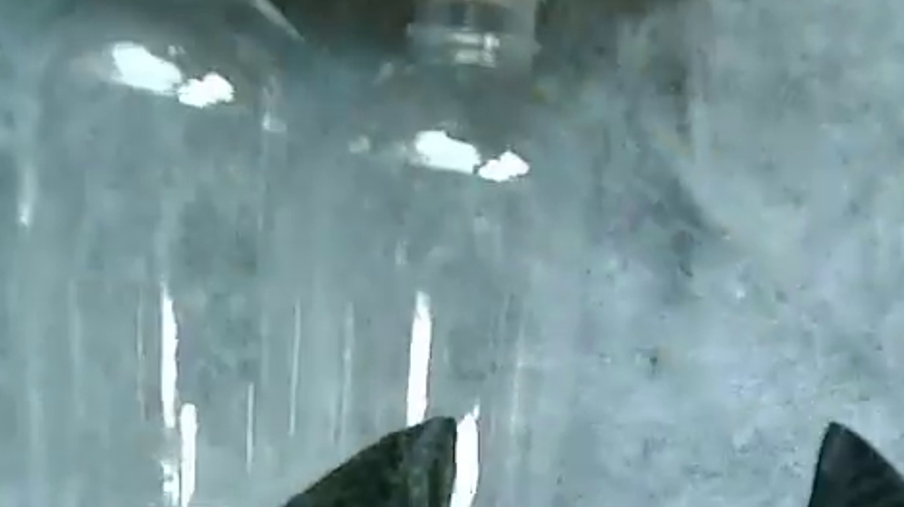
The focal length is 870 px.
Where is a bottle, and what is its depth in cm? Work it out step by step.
Pixel: (153, 170)
Endpoints: (27, 249), (270, 256)
Size in pixels = √((270 − 27)² + (256 − 249)²) = 243 px
Actual size ≈ 4.2 cm
Depth = focal length × actual size ÷ size in pixels = 870 × 4.2 ÷ 243 = 15.0 cm
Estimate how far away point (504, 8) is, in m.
0.14
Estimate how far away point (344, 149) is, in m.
0.14
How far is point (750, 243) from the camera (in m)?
0.14
